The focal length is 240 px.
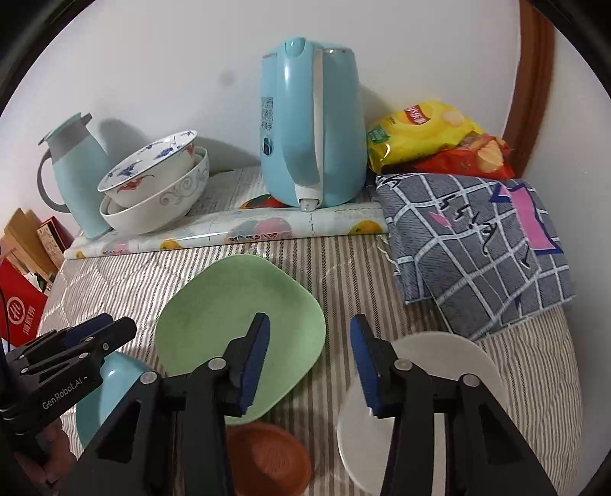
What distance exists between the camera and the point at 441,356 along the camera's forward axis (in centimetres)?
14.0

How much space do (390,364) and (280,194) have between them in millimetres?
259

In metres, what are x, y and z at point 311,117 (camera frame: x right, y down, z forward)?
(0.000, -0.113, 0.162)

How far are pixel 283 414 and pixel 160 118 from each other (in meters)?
0.474

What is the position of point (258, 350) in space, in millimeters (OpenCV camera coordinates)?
(-21, 37, 89)

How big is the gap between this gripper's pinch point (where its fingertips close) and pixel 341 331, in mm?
87

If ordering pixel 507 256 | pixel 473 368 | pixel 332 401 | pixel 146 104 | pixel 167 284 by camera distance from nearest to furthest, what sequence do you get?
pixel 473 368 → pixel 332 401 → pixel 507 256 → pixel 167 284 → pixel 146 104

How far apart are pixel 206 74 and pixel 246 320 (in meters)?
0.370

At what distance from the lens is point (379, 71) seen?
272 millimetres

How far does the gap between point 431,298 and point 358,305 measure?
0.078 m

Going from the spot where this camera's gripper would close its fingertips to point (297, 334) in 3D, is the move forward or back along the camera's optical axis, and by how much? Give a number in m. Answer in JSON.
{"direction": "forward", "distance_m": 0.077}

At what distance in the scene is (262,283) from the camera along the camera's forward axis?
0.754 ft

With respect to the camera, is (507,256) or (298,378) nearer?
(298,378)

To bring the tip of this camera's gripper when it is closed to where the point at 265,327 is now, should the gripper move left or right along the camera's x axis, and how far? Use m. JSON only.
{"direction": "left", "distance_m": 0.022}

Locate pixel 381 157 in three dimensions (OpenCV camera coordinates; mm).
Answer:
(97, -139, 287)

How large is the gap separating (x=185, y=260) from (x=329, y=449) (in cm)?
26.3

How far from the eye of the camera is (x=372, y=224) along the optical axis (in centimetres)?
25.4

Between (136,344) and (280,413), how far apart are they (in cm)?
18.0

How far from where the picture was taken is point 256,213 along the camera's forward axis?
27.9 cm

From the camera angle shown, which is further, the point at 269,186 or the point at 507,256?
the point at 269,186

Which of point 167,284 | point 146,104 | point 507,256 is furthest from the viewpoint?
point 146,104

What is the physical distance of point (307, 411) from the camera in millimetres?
164

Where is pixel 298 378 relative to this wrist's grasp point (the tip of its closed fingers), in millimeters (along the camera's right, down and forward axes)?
(-10, 52, 30)

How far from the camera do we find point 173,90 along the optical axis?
0.267m

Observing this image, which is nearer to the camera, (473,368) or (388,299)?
(473,368)

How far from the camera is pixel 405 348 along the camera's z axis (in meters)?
0.139

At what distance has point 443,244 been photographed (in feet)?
0.582
